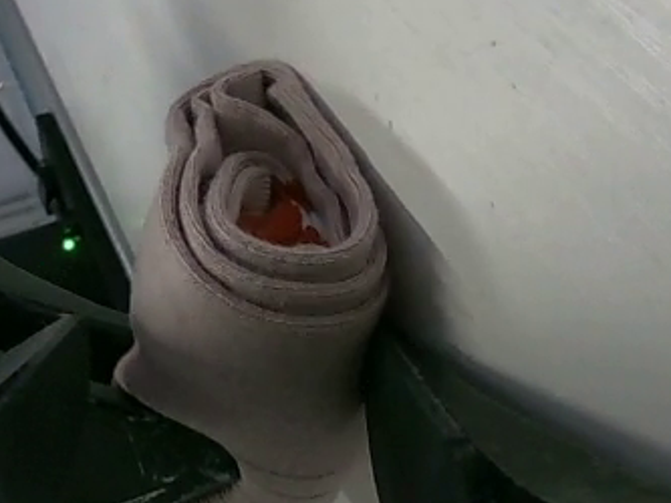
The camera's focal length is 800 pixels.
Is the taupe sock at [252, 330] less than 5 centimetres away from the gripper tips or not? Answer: Yes.
